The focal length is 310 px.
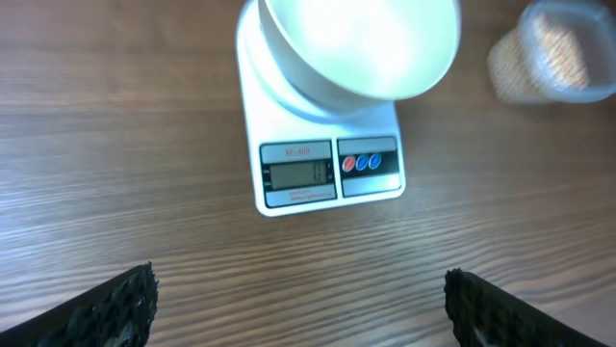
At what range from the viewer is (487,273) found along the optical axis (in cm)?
35.1

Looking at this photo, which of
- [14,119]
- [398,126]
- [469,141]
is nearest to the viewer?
[14,119]

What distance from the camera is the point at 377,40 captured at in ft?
0.956

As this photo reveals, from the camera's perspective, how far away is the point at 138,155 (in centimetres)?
24.8

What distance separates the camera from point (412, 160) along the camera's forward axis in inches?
13.44

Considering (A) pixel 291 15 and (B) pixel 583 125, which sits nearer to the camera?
(A) pixel 291 15

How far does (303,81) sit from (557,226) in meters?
0.402

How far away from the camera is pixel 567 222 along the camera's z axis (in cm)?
41.3

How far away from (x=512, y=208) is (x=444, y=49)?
0.241 m

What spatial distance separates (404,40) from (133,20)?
238 mm

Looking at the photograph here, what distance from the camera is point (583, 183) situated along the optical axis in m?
0.439

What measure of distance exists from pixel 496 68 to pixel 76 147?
1.513ft

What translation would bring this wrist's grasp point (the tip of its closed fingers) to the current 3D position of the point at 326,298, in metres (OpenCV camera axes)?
(0.017, 0.078, 0.187)

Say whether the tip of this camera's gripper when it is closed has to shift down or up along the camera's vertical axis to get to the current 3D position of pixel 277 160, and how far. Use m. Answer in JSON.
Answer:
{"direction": "up", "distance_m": 0.046}

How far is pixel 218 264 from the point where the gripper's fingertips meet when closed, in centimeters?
18.0

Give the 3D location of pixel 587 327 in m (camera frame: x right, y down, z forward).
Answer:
(0.353, 0.193, 0.392)

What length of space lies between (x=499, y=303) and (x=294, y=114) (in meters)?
0.225

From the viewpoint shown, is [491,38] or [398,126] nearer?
[398,126]

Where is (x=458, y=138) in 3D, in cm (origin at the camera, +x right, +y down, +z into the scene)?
(17.9, -4.3, 37.1)

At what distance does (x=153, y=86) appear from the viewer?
0.857 ft

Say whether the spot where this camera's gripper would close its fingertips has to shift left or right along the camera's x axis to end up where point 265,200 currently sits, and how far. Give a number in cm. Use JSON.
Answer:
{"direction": "left", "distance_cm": 3.5}

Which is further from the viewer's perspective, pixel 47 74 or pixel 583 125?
pixel 583 125

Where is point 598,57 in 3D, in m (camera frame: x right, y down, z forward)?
(0.379, -0.153, 0.405)

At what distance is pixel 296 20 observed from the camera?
273 mm

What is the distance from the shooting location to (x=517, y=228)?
0.379m

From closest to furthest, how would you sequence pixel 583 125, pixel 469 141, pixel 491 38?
pixel 469 141, pixel 491 38, pixel 583 125

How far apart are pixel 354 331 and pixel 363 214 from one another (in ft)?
0.353
